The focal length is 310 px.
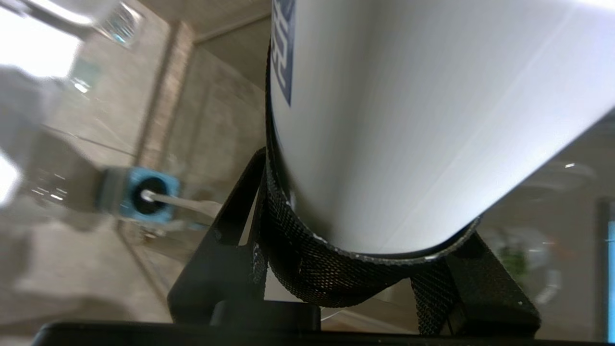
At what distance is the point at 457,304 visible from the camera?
0.242ft

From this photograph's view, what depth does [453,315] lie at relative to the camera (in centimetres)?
7.5

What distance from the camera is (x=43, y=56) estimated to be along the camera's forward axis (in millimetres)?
317

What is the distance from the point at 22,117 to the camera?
31.3 centimetres

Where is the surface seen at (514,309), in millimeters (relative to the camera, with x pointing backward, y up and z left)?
(-71, -32, -48)

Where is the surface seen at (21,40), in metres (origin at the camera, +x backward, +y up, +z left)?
(-0.302, 0.131, 0.285)

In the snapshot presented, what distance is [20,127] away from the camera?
0.313 meters

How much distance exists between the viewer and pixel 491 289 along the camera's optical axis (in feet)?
0.246

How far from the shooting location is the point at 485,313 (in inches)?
2.75

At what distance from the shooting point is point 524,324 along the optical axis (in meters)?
0.069

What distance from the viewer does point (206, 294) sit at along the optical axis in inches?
2.76

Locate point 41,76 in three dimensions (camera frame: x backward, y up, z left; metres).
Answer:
(-0.319, 0.101, 0.281)
